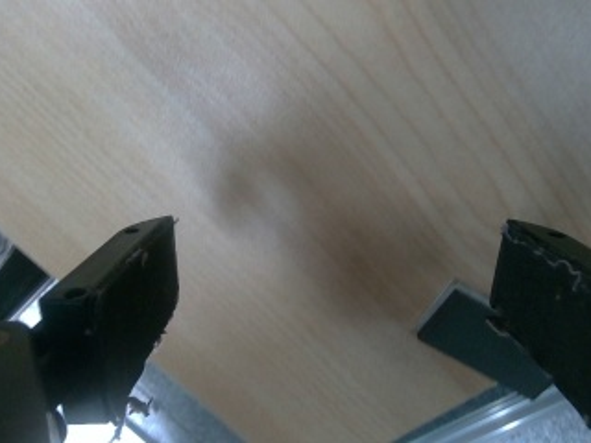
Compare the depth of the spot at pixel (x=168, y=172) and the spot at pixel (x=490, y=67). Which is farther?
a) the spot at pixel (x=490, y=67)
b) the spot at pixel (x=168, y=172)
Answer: b) the spot at pixel (x=168, y=172)
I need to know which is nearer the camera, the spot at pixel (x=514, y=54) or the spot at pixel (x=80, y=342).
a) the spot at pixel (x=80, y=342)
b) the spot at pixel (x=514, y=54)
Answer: a) the spot at pixel (x=80, y=342)
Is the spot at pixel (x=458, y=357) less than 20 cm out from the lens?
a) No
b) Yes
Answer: b) Yes
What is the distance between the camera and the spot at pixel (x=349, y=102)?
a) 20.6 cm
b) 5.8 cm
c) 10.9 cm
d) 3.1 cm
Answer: c) 10.9 cm
